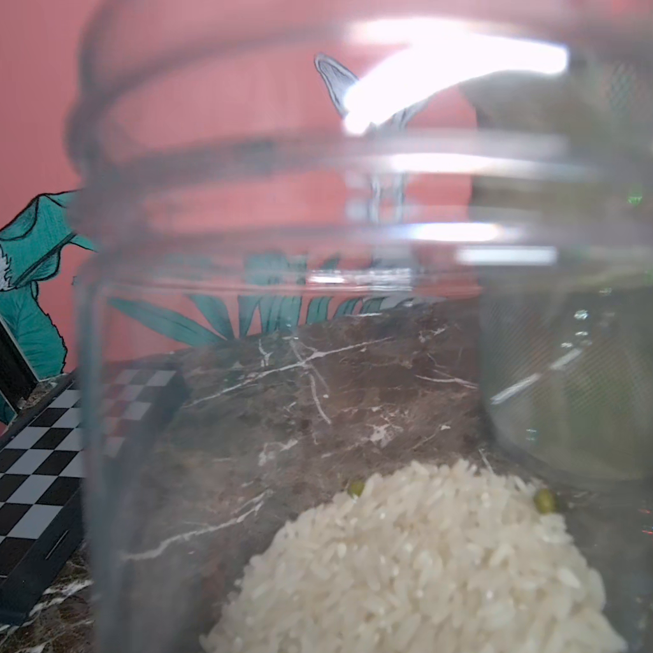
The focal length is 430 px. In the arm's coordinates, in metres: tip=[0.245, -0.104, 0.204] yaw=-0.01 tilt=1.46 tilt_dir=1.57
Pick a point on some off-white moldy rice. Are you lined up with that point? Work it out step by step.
Off-white moldy rice: pixel (418, 602)
Spot straight below the gripper: below the picture
Error right in the picture ≈ 0.008 m
Error up in the picture ≈ -0.021 m, ignoring height (the point only appears above the landing spot because of the viewpoint)
Picture right, in the arm's axes = (cos(yaw), sin(yaw)) = (cos(-0.01), sin(-0.01)) = (1.000, -0.010)
Picture up, in the arm's axes = (-sin(yaw), cos(yaw)) = (0.010, 1.000)
Move = error right * picture right + error up * picture up = 0.008 * (1.000, -0.010) + (-0.021) * (0.010, 1.000) = (0.008, -0.021) m
New position = tip + move = (0.245, -0.104) + (0.008, -0.021) = (0.253, -0.125) m
Length of the move = sqrt(0.008^2 + (-0.021)^2) = 0.022 m
Lined up (within 0.02 m)? 0.022 >= 0.02, so no
